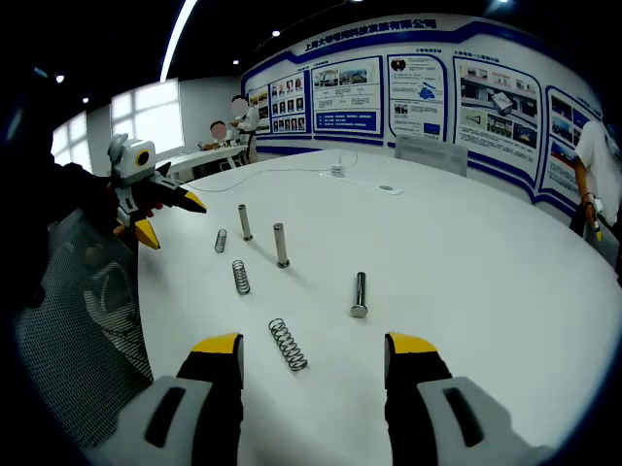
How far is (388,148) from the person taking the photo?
2.157 m

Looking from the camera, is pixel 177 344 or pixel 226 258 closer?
pixel 177 344

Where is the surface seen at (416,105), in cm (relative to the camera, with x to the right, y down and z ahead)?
(107.2, -142.7, 162.7)

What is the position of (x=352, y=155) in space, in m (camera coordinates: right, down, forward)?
(0.202, -0.458, 1.035)

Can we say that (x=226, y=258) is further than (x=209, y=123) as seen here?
No

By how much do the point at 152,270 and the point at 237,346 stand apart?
0.906 feet

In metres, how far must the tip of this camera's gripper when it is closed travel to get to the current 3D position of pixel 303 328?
0.063

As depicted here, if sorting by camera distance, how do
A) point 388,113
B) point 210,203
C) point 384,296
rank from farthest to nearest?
point 388,113
point 210,203
point 384,296

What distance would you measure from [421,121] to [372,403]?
236.1 cm

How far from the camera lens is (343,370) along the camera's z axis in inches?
5.66

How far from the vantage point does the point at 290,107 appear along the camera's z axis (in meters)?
2.953

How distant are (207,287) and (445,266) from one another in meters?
0.321

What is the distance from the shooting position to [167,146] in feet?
10.398

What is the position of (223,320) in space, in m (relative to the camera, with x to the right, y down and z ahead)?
(-0.096, 0.084, 0.187)

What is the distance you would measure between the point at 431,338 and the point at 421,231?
8.56 inches

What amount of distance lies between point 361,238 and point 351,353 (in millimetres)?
194

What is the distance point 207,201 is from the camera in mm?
496

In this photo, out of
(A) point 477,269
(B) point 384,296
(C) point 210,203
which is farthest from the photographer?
(C) point 210,203

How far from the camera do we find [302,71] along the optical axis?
2407 millimetres

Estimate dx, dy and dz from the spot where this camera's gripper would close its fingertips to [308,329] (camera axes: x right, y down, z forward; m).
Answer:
(-0.010, 0.023, 0.056)

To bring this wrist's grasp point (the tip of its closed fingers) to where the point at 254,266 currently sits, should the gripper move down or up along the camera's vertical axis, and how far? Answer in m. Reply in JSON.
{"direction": "up", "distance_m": 0.027}

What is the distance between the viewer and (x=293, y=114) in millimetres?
2965

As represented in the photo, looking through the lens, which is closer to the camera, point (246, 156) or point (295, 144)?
point (246, 156)

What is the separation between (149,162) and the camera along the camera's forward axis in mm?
230

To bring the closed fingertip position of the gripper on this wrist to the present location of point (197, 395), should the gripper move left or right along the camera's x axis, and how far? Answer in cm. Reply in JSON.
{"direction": "left", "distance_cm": 4.5}

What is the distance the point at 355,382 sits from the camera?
0.436 feet

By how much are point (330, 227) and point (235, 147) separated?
7.653 ft
